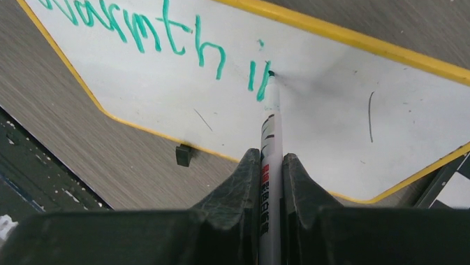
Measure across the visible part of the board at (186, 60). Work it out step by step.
True size ≈ 29.2 cm
Edge pixels: (21, 5), (463, 152)
Size in the image = √((463 − 21)² + (152 − 5)²) = 466 px
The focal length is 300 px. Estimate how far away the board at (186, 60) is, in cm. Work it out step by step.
Distance = focal length × true size / size in the image = 300 × 29.2 / 466 = 18.8 cm
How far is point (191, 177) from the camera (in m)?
0.352
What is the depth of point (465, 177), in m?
0.314
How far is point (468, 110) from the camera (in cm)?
15.1
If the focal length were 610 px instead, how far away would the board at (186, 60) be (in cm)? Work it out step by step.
Distance = focal length × true size / size in the image = 610 × 29.2 / 466 = 38.2 cm
